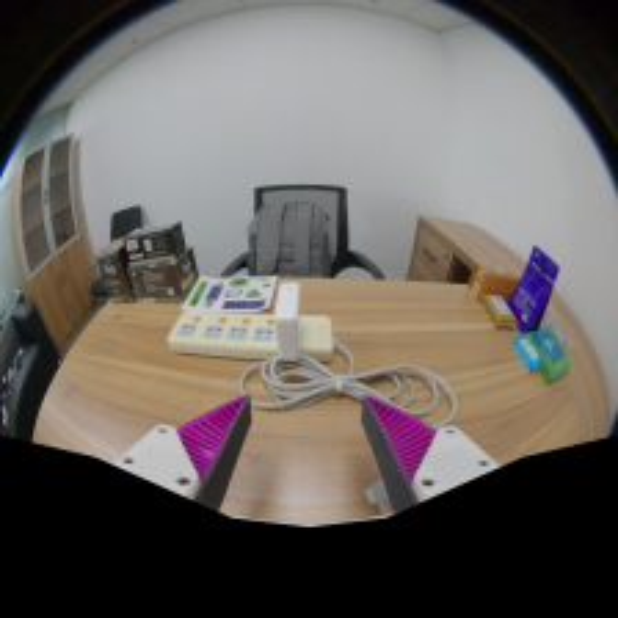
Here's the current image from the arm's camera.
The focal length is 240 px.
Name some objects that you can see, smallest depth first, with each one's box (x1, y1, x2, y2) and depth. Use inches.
1. white power strip: [411, 425, 499, 502]; 2.7 in
2. white power adapter: [276, 284, 301, 361]; 11.1 in
3. coiled white cable: [240, 339, 458, 428]; 12.7 in
4. white power strip: [168, 312, 334, 361]; 13.8 in
5. black cardboard box: [127, 221, 188, 262]; 15.5 in
6. black cardboard box: [97, 240, 135, 303]; 15.7 in
7. yellow small box: [480, 292, 516, 328]; 16.7 in
8. black cardboard box: [130, 248, 199, 303]; 17.2 in
9. sticker sheet: [182, 276, 276, 312]; 20.0 in
10. gray backpack: [248, 201, 331, 279]; 35.0 in
11. black office chair: [221, 185, 386, 279]; 38.7 in
12. wooden cabinet: [408, 218, 472, 284]; 39.1 in
13. black office chair: [91, 204, 143, 303]; 51.4 in

